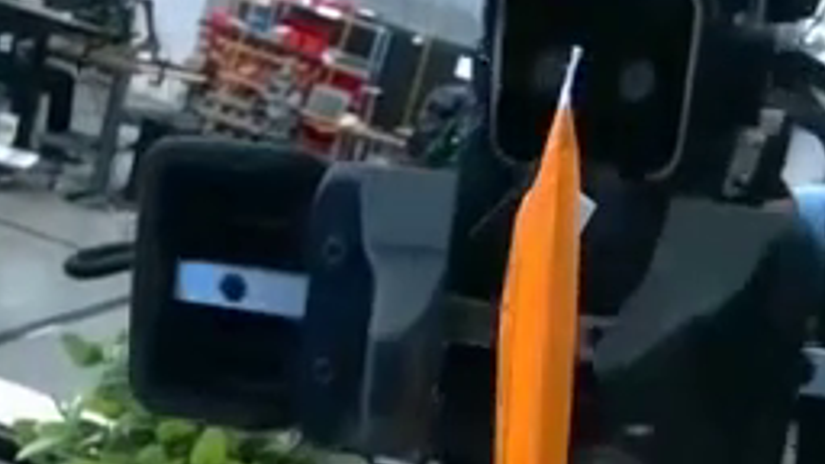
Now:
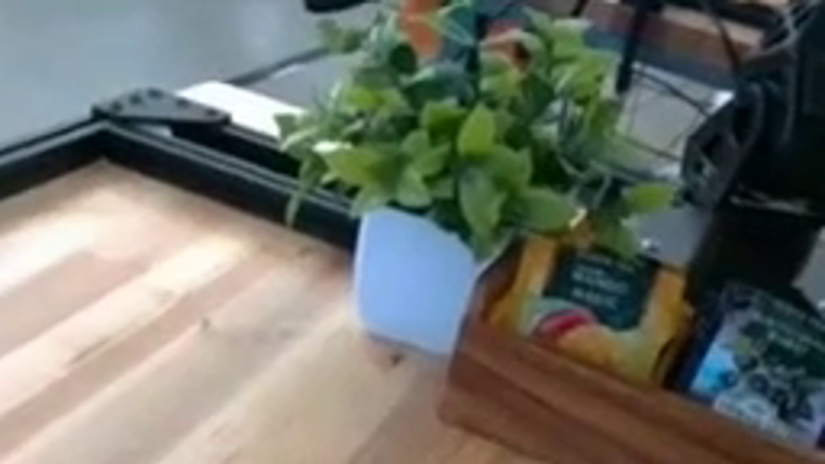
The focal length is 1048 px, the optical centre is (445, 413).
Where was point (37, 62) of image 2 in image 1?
out of view
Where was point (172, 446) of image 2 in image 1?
out of view
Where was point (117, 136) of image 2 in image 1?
out of view
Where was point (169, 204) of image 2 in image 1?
out of view
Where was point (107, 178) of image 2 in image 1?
out of view
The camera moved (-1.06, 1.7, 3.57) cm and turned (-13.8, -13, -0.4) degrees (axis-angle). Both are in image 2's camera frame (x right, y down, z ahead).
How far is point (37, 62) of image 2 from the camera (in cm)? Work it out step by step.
Same point in image 1: out of view, so can't triangulate
Depth by eye ≈ 327.5 cm
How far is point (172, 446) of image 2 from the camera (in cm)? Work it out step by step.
Same point in image 1: out of view, so can't triangulate
Depth by eye ≈ 40.0 cm
